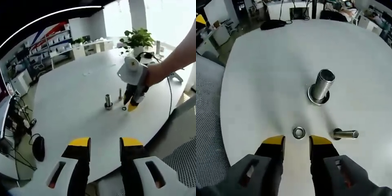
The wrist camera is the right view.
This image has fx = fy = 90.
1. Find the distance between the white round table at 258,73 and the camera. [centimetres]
Somewhere near 17.3 cm.
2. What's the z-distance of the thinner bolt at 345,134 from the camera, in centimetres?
Estimated at 8.1 cm.
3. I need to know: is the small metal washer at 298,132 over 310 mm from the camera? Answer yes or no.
No
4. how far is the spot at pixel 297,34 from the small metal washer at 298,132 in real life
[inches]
Best guess: 11.0 in.
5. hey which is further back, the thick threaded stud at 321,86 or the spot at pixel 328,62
That's the spot at pixel 328,62.
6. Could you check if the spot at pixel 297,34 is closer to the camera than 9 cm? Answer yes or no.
No
